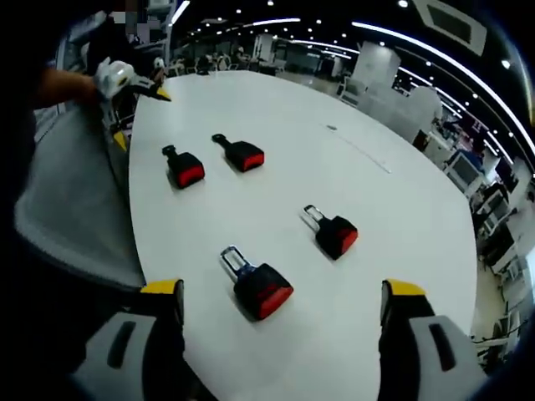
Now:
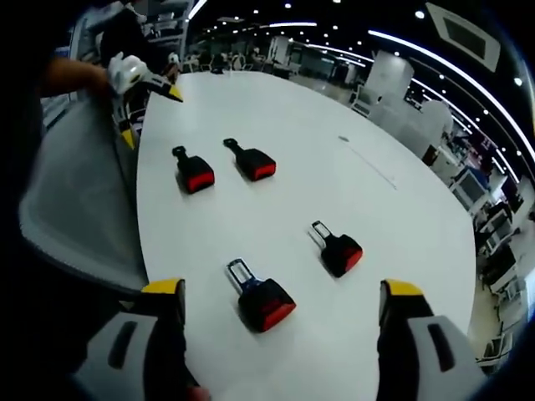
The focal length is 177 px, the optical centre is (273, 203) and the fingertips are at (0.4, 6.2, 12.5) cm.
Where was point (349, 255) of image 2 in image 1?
[343, 236]
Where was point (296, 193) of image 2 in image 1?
[286, 180]
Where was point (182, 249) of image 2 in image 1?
[175, 242]
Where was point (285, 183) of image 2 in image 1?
[275, 172]
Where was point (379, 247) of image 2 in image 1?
[374, 229]
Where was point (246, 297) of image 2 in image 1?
[242, 285]
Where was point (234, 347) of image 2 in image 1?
[233, 336]
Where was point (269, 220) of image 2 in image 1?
[260, 207]
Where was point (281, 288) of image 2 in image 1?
[276, 272]
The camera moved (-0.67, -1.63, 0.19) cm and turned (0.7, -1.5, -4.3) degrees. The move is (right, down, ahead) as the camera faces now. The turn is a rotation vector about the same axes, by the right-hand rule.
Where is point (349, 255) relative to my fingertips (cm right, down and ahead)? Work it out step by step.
In image 1: (343, 236)
Lens distortion: too large to triangulate
Depth ≈ 20.9 cm
Right of the camera ≈ 9.9 cm
Down from the camera ≈ 6.7 cm
From the fingertips = (right, down, depth) - fingertips = (9.9, 6.7, 20.9) - (0.4, 6.2, 12.5) = (9.5, 0.5, 8.4) cm
Between the fingers? no
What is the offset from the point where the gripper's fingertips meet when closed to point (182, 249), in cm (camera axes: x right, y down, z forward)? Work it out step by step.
In image 1: (175, 242)
Lens distortion: too large to triangulate
Depth ≈ 20.4 cm
Right of the camera ≈ -11.7 cm
Down from the camera ≈ 5.9 cm
From the fingertips = (right, down, depth) - fingertips = (-11.7, 5.9, 20.4) - (0.4, 6.2, 12.5) = (-12.1, -0.3, 7.9) cm
Between the fingers? no
